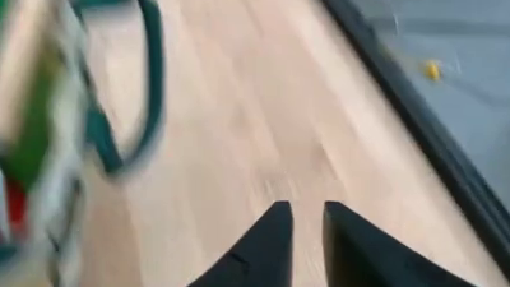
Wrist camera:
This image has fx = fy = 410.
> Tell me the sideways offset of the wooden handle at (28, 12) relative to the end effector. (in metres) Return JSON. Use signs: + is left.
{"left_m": 0.133}
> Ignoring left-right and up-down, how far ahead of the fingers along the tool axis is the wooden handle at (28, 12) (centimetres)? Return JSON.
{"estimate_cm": 12.6}
